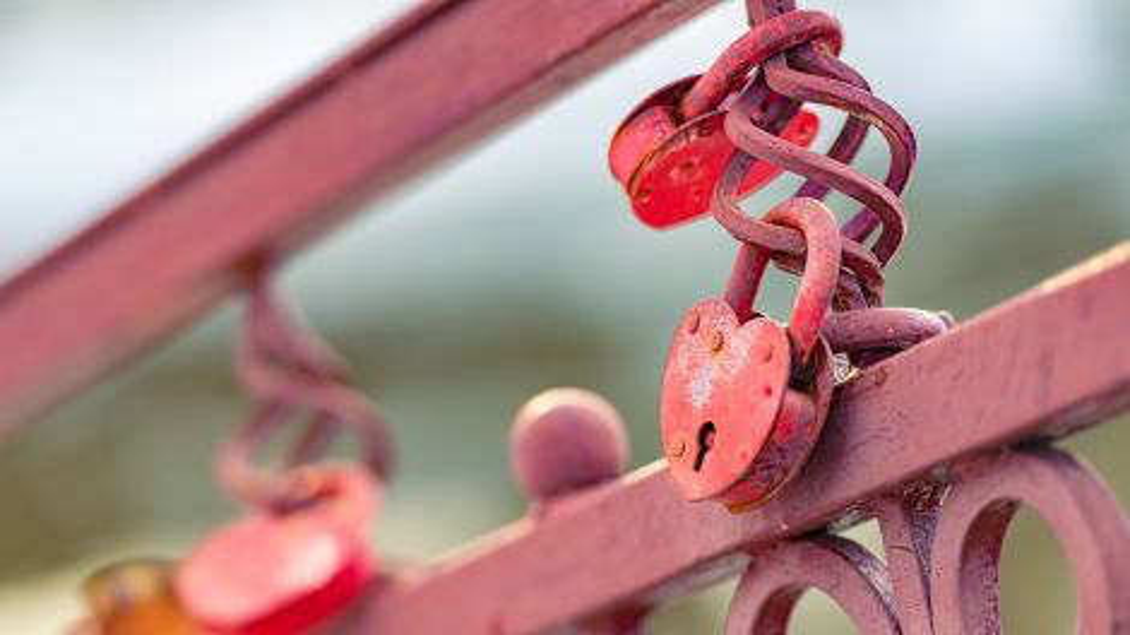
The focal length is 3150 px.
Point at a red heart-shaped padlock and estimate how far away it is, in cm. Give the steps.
Location: (720, 395)
Endpoints: (700, 499), (732, 309)
Apparent size = √((732 − 700)² + (499 − 309)²) = 193 px
Actual size ≈ 4.9 cm
Depth = focal length × actual size ÷ apparent size = 3150 × 4.9 ÷ 193 = 80.0 cm
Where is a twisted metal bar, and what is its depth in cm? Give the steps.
Location: (287, 398)
Endpoints: (260, 280), (289, 501)
Apparent size = √((289 − 260)² + (501 − 280)²) = 223 px
Actual size ≈ 8.4 cm
Depth = focal length × actual size ÷ apparent size = 3150 × 8.4 ÷ 223 = 118.7 cm
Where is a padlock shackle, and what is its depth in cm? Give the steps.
Location: (811, 275)
Endpoints: (797, 357), (809, 198)
Apparent size = √((809 − 797)² + (357 − 198)²) = 159 px
Actual size ≈ 4.0 cm
Depth = focal length × actual size ÷ apparent size = 3150 × 4.0 ÷ 159 = 79.2 cm
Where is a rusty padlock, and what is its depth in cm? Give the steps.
Location: (751, 376)
Endpoints: (708, 499), (816, 200)
Apparent size = √((816 − 708)² + (499 − 200)²) = 318 px
Actual size ≈ 8.0 cm
Depth = focal length × actual size ÷ apparent size = 3150 × 8.0 ÷ 318 = 79.2 cm
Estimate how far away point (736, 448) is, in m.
0.791
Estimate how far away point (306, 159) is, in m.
1.131
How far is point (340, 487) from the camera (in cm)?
115.7
